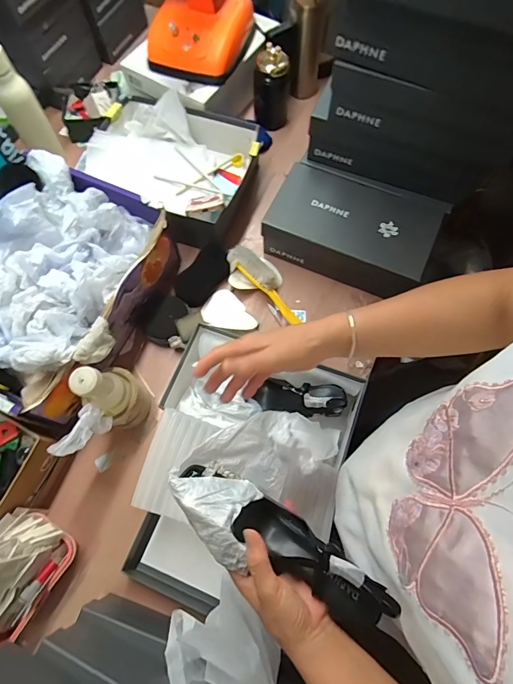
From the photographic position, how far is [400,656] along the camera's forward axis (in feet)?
1.155

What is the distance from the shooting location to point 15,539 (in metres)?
0.529

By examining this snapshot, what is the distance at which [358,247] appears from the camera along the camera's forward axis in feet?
2.231

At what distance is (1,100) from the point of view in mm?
751

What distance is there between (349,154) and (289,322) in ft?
1.047

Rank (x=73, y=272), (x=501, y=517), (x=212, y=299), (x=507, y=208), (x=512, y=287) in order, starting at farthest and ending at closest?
(x=507, y=208)
(x=212, y=299)
(x=73, y=272)
(x=512, y=287)
(x=501, y=517)

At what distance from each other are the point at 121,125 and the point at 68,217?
32.9cm

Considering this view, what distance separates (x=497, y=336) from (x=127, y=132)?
2.694ft

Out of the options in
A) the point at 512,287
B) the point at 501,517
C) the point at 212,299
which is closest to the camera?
the point at 501,517

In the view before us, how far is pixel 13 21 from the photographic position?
760 mm

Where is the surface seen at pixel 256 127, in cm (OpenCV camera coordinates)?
(0.0, -43.2, 79.7)

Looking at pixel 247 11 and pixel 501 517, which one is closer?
pixel 501 517

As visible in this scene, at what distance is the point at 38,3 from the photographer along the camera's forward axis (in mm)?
778

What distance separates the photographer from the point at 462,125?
1.970ft

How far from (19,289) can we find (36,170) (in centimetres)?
22.8

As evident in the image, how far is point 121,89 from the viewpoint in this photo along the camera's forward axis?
91.5 centimetres

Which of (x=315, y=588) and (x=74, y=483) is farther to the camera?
(x=74, y=483)

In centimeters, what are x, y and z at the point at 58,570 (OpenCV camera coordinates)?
(-28.9, 33.4, 55.6)

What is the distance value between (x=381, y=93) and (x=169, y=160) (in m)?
0.440

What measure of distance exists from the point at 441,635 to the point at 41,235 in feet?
2.291

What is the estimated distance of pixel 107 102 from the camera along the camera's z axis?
809mm

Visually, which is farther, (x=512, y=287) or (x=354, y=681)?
(x=512, y=287)

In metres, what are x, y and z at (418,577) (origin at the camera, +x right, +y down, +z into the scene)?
(0.114, 0.165, 0.268)
